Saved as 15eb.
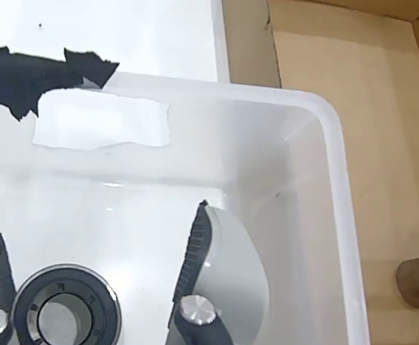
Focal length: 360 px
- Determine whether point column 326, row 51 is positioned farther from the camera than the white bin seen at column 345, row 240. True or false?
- True.
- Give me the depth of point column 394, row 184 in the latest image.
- 13.2in.
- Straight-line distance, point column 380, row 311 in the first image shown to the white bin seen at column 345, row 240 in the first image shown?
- 5.6in.
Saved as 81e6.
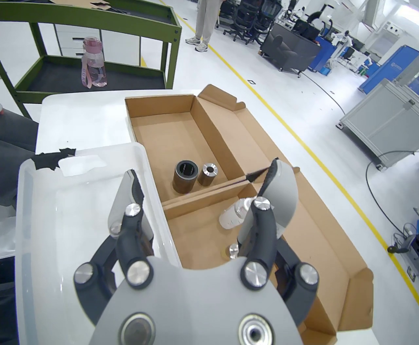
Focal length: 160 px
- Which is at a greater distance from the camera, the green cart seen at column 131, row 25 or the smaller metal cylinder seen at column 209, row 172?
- The green cart.
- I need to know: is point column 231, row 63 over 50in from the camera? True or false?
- True.
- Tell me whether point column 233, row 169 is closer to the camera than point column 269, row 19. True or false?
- True.
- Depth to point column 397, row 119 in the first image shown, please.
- 14.4in.
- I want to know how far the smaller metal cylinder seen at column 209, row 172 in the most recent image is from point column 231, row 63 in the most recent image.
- 110.9in.
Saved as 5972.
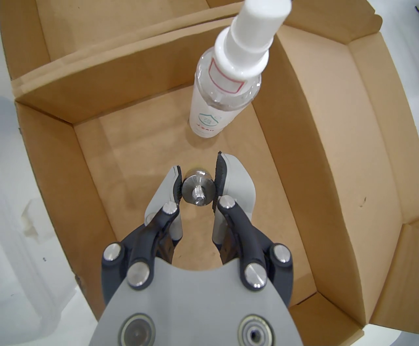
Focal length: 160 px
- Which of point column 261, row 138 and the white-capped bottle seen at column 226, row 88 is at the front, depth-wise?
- The white-capped bottle seen at column 226, row 88.
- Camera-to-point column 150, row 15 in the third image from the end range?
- 12.8in.
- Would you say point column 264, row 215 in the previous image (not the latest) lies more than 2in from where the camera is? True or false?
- True.
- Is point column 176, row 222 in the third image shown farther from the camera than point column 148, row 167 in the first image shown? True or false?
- False.
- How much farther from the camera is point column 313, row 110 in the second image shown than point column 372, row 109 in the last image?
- 89.7in.
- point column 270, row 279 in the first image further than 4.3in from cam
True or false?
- True.
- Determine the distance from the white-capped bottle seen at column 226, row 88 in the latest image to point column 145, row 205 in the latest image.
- 5.8in.
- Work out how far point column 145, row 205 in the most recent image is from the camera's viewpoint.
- 6.9in.
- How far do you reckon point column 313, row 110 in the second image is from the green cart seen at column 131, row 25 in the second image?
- 114.4in.
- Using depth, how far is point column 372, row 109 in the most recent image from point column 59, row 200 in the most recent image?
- 15.9in.
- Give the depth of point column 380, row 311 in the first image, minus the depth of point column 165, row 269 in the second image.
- 8.8in.
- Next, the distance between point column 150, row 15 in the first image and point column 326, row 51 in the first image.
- 6.3in.
